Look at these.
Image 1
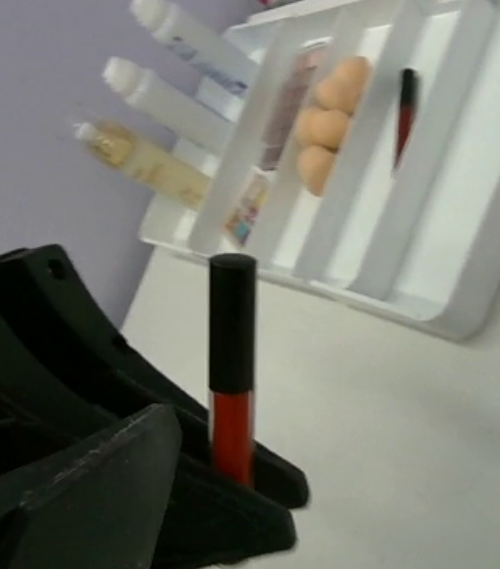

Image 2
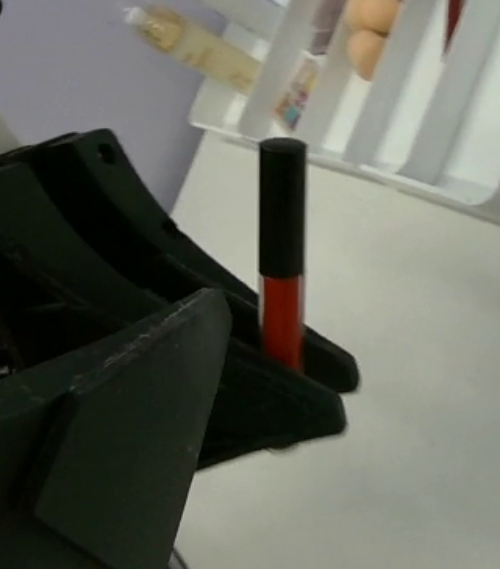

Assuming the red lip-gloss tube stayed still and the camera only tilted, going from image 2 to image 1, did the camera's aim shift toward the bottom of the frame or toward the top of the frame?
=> toward the top of the frame
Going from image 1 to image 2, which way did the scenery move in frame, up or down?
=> up
